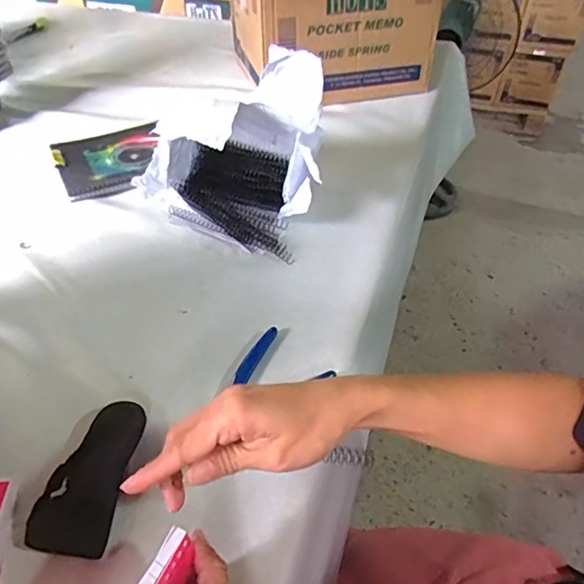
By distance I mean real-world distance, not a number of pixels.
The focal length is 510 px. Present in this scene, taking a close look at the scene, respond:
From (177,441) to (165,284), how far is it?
0.287m

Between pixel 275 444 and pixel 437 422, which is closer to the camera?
pixel 275 444

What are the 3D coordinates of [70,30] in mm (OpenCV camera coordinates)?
(-655, -776, 1503)

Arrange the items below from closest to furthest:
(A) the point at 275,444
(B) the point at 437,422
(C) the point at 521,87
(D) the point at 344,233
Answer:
(A) the point at 275,444
(B) the point at 437,422
(D) the point at 344,233
(C) the point at 521,87

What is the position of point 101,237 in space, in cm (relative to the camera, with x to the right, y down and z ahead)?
(-23.4, -6.7, 62.3)

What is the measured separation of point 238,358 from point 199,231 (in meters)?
0.198

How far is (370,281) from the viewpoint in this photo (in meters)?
0.566

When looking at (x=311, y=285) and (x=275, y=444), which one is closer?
(x=275, y=444)

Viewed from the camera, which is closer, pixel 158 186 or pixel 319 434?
pixel 319 434

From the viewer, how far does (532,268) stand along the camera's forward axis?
172.0 cm

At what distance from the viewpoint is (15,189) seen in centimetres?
69.3

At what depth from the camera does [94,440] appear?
0.406 metres

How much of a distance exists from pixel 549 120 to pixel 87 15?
2087mm

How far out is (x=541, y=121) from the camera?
2.445 meters

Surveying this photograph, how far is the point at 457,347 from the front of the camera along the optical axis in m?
1.531

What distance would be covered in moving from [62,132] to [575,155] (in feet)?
7.307

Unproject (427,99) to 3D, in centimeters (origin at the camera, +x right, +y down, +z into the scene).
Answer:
(25.0, -35.3, 93.2)

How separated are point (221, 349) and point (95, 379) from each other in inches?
4.75

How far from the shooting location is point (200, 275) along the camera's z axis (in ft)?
1.863

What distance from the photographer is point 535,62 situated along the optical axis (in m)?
2.255

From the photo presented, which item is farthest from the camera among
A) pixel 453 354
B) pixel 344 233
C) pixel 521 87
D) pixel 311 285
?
pixel 521 87

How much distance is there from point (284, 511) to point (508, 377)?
0.628 ft

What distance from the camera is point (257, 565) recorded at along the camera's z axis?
35.3 cm
